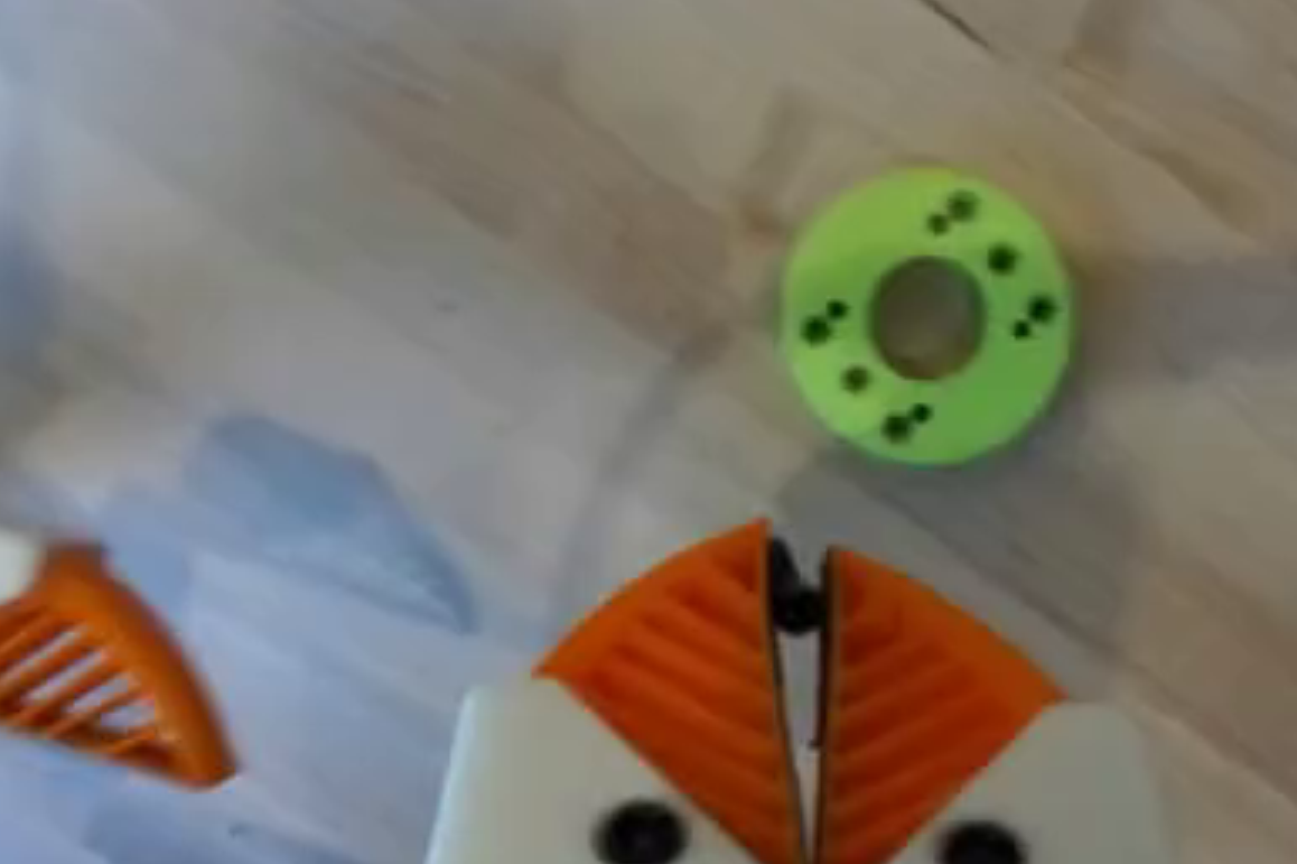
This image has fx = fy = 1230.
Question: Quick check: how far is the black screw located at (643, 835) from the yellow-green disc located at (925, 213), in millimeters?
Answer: 270mm

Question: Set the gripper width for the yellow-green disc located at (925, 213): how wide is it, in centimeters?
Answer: 8.7cm

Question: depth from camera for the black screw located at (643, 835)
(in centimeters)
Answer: 14.0cm

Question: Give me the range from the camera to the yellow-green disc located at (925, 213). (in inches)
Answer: 14.6in

